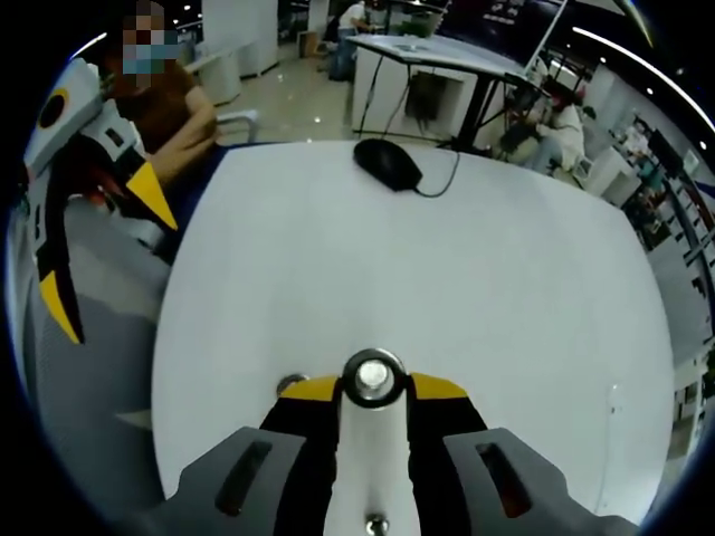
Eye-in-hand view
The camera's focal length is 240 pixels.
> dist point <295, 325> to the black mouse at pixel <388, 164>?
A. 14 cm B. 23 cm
B
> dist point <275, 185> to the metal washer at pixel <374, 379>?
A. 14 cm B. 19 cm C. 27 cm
C
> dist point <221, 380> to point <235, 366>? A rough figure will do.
2 cm
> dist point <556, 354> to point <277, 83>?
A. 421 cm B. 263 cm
A
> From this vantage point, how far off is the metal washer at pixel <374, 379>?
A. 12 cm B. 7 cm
A
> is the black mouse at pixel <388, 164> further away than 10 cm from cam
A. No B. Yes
B
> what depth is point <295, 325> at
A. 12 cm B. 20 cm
B
